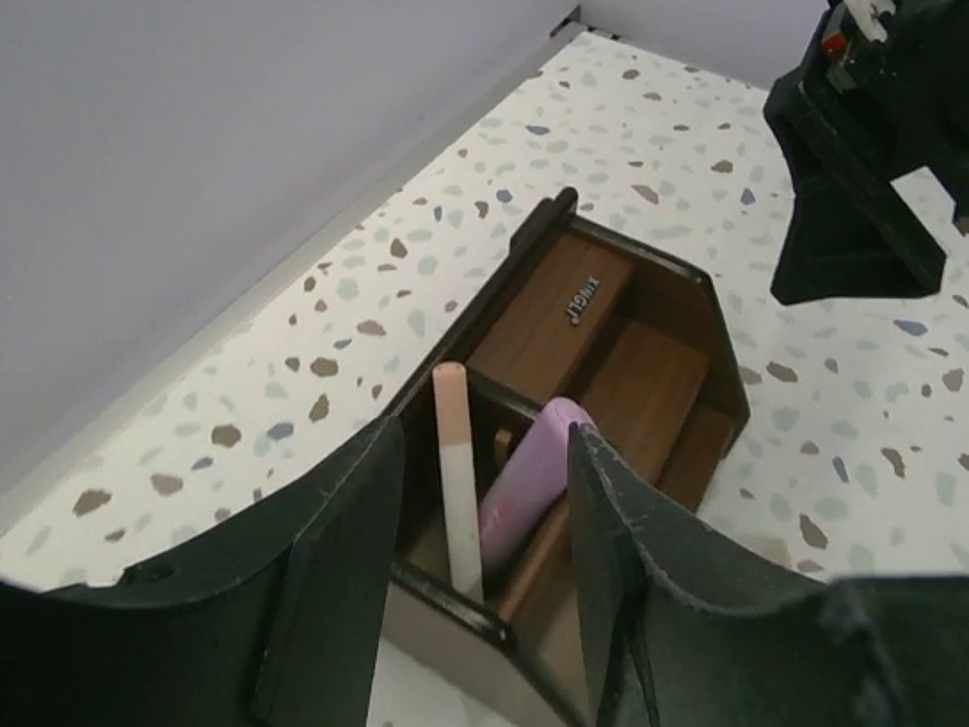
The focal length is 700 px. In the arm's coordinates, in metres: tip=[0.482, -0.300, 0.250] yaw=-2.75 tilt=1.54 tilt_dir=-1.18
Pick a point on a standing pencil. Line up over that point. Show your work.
Standing pencil: at (457, 486)
Going straight down, the gripper lands at: (505, 601)
Offset right in the picture: about -0.020 m
Offset up in the picture: about 0.049 m
Picture right, in the arm's axes = (cos(yaw), sin(yaw)) = (cos(-2.75), sin(-2.75)) = (-0.924, -0.382)
Picture up, in the arm's axes = (-sin(yaw), cos(yaw)) = (0.382, -0.924)
Move = offset right * picture right + offset up * picture up = -0.020 * (-0.924, -0.382) + 0.049 * (0.382, -0.924) = (0.037, -0.038) m
Target = tip + move = (0.482, -0.300) + (0.037, -0.038) = (0.519, -0.338) m
Distance to move = sqrt(0.037^2 + (-0.038)^2) = 0.053 m
Lined up to begin with (within 0.02 m)? 0.053 >= 0.02, so no
